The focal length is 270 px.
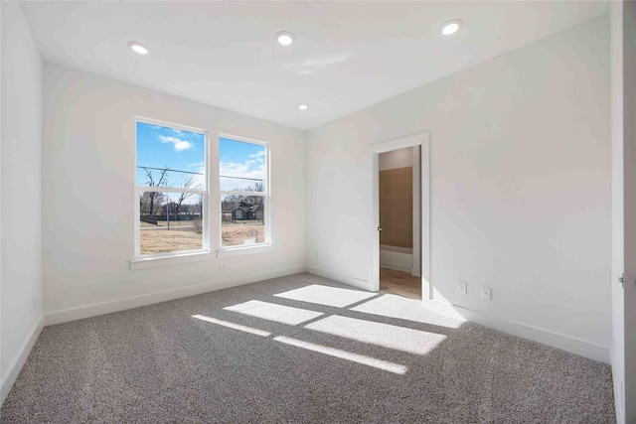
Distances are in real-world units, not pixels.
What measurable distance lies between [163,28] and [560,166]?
3.40 metres

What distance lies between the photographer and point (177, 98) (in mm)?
3432

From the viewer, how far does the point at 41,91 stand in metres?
2.57

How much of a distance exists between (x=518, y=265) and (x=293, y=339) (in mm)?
2134

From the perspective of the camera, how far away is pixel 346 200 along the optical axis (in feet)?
13.5

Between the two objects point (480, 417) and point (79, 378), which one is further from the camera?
point (79, 378)

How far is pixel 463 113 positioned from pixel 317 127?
2415 mm

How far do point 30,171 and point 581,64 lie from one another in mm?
4550

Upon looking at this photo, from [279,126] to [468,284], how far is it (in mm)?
3567

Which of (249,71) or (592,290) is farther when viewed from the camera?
(249,71)

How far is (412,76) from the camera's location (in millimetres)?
2887

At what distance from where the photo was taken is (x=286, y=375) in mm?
1852

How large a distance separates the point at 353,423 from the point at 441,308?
1.91 meters

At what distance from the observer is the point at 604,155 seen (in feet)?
6.51

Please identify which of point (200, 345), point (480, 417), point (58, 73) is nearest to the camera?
point (480, 417)

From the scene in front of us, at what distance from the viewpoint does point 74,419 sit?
148cm

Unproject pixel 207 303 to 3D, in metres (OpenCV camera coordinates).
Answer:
(-1.35, 1.12, 3.25)

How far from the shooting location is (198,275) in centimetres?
362

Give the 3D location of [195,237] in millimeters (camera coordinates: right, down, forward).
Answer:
(-1693, 357, 3674)

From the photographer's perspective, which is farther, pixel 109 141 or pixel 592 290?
pixel 109 141

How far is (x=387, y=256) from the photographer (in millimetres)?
5336

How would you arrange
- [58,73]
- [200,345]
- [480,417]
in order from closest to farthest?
[480,417] → [200,345] → [58,73]

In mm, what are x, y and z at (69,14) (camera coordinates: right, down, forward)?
(-1874, -1488, 2004)
